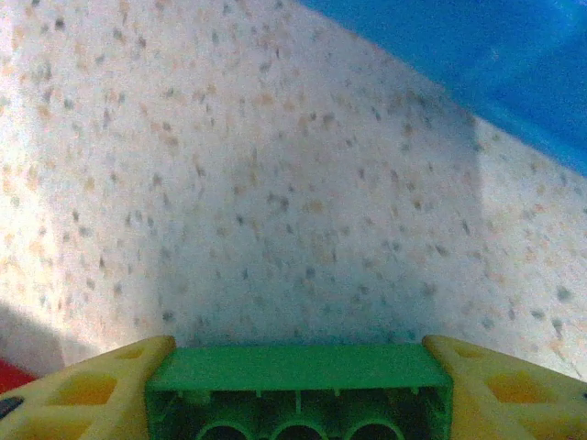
(1) Are the camera and point column 20, row 51 more than 42 mm apart? Return a boolean.
Solution: True
(2) how far away is point column 309, row 59 from the camera in this shot
A rough figure will do. Reply in plain English.
Solution: Looks like 91 mm.
(3) distance camera point column 482, row 356
A rough figure will do. Reply in plain English.
Solution: 78 mm, roughly.
(4) Is point column 159, row 279 in excess of 200 mm from the lens? Return a boolean.
Solution: False
(5) Give the depth of point column 384, row 285 relative to the camera. A rough figure will do. Reply in plain English.
Solution: Somewhere near 98 mm.
(6) distance point column 384, row 285 and point column 309, row 59
A rough figure will do. Reply in plain English.
Solution: Close to 63 mm.
